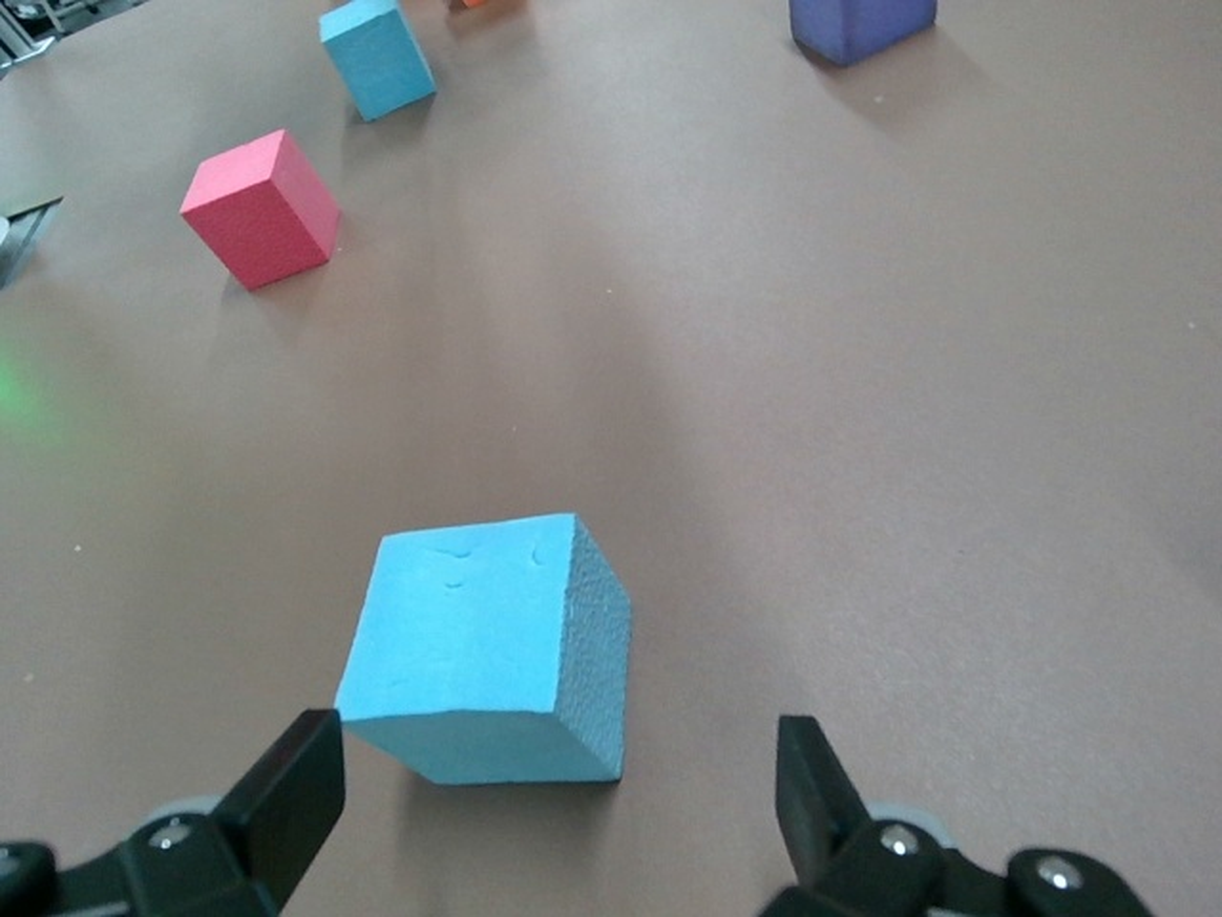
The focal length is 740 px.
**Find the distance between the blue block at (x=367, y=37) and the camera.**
It's roughly 51.1 cm from the lens.

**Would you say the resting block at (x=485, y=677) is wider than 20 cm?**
no

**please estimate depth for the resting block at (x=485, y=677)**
18.6 cm, roughly.

